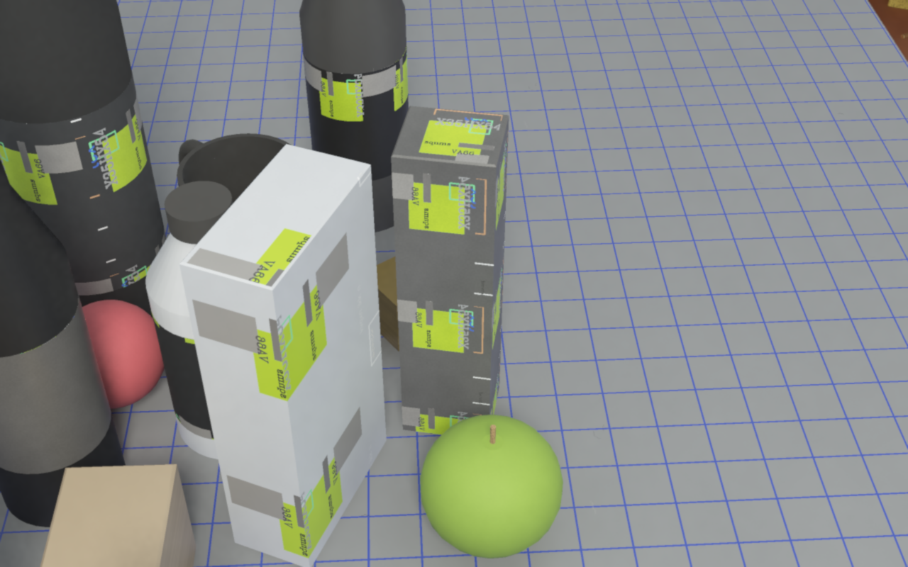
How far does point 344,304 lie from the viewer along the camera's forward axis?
1.694 feet

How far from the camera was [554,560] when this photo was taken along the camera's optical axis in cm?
56.5

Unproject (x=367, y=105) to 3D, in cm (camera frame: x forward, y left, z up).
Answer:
(68.7, 5.0, 10.2)

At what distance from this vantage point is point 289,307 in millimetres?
463

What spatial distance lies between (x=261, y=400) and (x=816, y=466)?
290 mm

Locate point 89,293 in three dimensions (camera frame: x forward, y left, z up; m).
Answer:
(0.645, 0.196, -0.006)

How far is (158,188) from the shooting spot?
2.569ft

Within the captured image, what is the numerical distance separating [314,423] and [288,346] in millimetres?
60

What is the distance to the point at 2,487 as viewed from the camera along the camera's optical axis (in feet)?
1.872

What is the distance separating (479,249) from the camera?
53.6 cm

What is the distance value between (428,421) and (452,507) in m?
0.091

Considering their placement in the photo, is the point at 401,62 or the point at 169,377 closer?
the point at 169,377

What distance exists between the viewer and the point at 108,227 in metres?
0.622

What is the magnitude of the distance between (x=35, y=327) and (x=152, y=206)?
15.7 centimetres

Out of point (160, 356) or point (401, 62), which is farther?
point (401, 62)

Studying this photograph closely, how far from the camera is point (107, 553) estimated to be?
493 mm

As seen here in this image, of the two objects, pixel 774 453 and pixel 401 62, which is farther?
pixel 401 62
